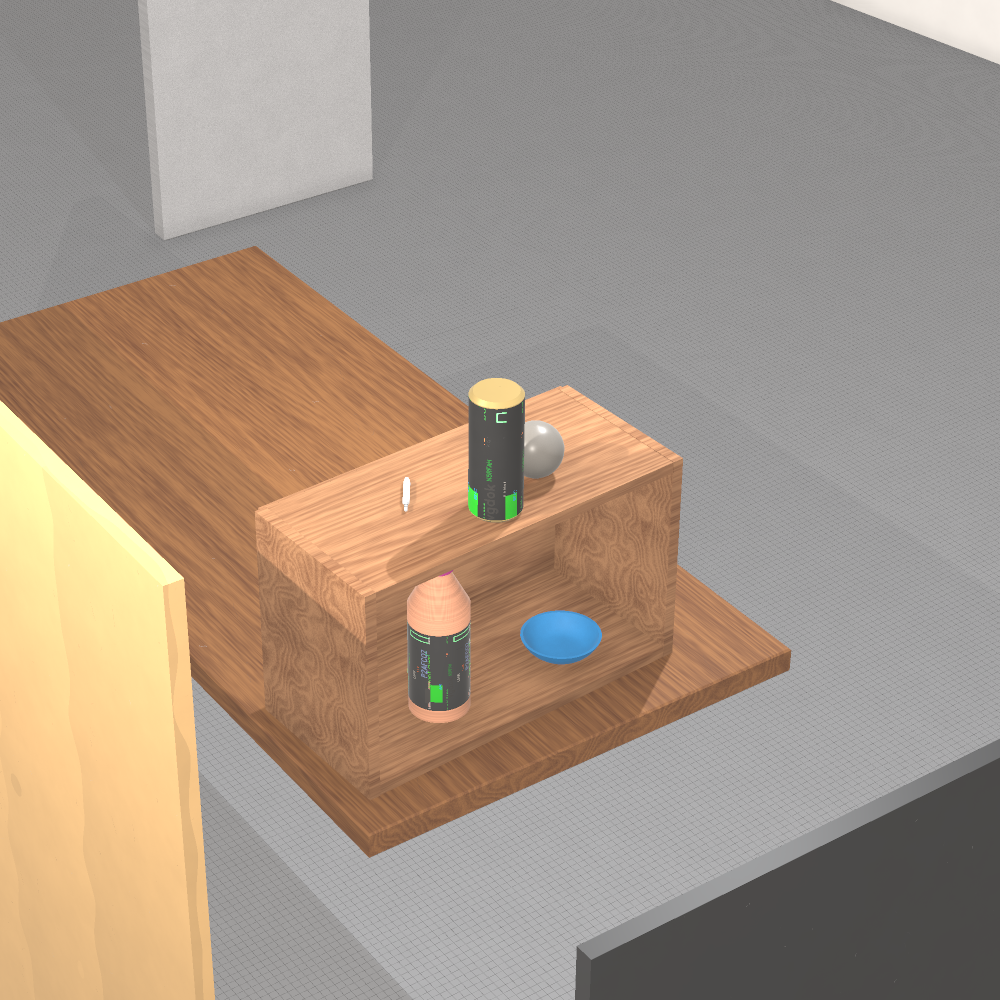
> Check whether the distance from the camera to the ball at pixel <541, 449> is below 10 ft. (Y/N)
Y
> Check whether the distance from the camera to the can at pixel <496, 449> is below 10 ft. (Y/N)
Y
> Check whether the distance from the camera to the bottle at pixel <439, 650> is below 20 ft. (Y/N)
Y
